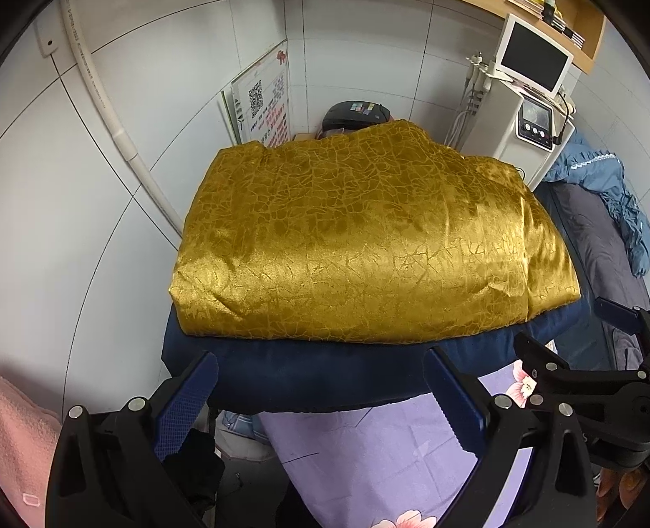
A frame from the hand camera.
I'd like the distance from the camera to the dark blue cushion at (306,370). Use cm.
19.9 cm, roughly.
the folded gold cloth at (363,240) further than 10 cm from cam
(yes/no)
Yes.
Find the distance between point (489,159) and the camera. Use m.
Roughly 0.327 m from the viewpoint.
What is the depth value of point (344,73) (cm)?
The camera is 104.8 cm from point (344,73).
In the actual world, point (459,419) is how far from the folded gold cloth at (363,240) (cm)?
Somewhere around 14.4 cm.
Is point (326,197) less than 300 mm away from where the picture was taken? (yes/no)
Yes.
